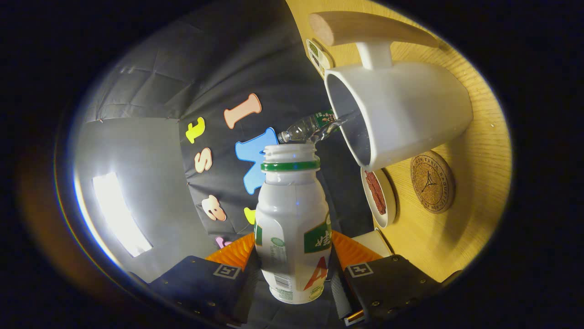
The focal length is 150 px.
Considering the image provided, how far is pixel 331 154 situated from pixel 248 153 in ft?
1.50

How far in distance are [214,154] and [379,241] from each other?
1031mm

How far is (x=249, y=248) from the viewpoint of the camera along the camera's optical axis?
0.306 ft

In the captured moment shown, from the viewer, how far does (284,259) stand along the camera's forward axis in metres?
0.08

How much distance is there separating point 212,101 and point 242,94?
0.837 feet

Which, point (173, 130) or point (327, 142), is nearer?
point (327, 142)

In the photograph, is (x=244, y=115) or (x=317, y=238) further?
(x=244, y=115)

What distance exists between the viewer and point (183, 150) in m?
1.02

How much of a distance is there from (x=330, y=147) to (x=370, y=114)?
64.7 centimetres

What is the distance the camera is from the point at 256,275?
0.268ft

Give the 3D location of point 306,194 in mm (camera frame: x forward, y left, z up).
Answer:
(89, -6, -17)

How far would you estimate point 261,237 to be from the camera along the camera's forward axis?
90 mm

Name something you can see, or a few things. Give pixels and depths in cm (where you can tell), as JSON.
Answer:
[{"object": "clear plastic water bottle", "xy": [310, 127]}, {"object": "white cup", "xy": [401, 109]}, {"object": "white plastic bottle", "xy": [292, 219], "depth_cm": 8.3}, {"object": "wooden table", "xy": [474, 192]}, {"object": "wooden handle", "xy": [365, 28]}, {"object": "white block", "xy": [372, 242], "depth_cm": 35.9}]

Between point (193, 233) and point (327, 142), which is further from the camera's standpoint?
point (193, 233)

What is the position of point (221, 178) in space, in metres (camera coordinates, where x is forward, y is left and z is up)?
(0.895, 0.494, -0.065)

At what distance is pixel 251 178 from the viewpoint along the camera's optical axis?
822mm

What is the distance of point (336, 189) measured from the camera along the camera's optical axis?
0.67m

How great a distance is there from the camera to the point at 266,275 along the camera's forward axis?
0.10 m
